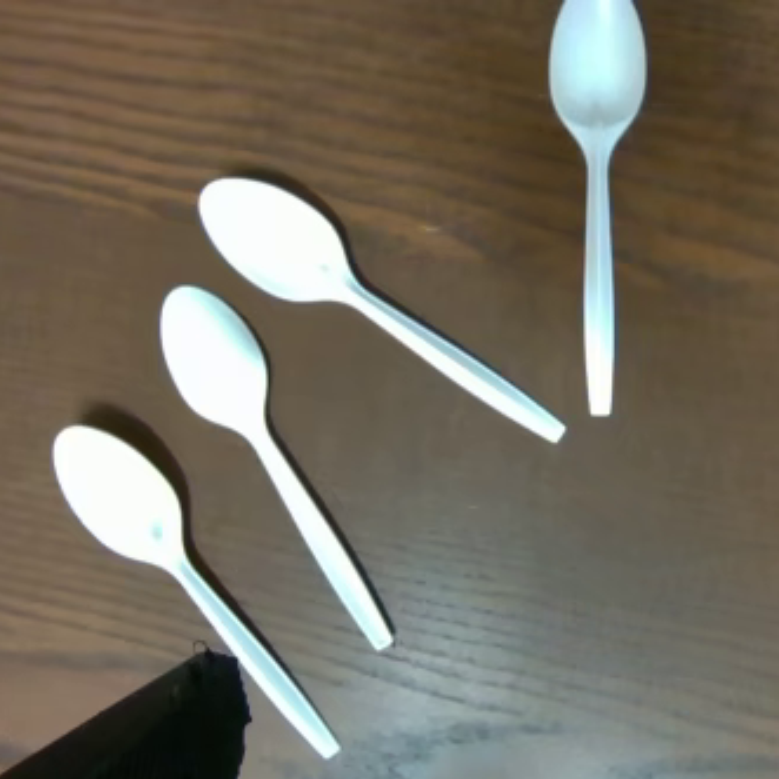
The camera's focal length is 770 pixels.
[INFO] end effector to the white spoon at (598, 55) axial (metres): 0.253
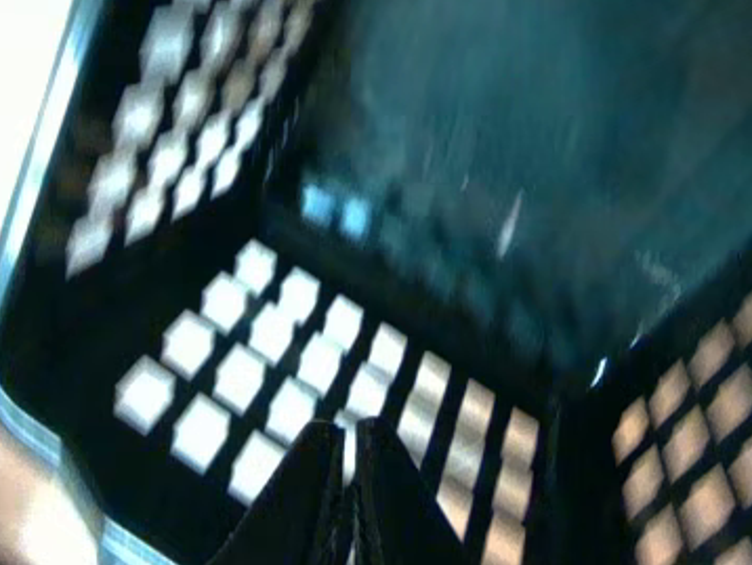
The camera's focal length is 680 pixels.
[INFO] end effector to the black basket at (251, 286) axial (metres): 0.059
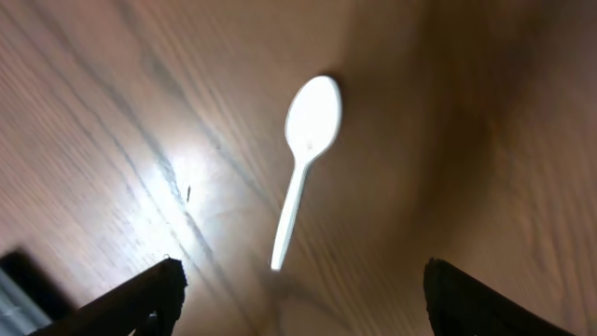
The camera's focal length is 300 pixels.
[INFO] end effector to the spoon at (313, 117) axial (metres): 0.152
